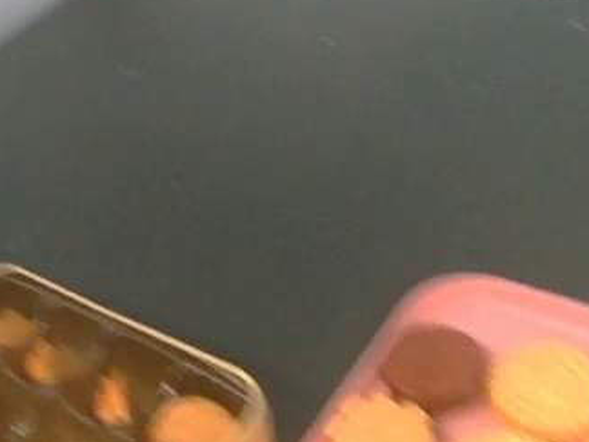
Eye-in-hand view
Query: Under 29 centimeters from the camera, the point at (46, 53)? (Y/N)
Result: N.
Query: Answer this for the image: the point at (395, 342) closer to the camera than the point at (466, 51)? (Y/N)
Result: Y.
Query: Work out how far the point at (537, 55) is from the camera's viewpoint. Give it in centimetres. Just the number.
Result: 56.0
Query: Report the depth value at the point at (417, 404). Give it in centimetres. Just the number.
Result: 34.7
Query: The point at (311, 335) and the point at (411, 162): which of them is farther from the lens?
Result: point at (411, 162)
Query: Any idea how far the point at (395, 342) is from the point at (46, 53) in centimetres? Just the number.
Result: 47.0
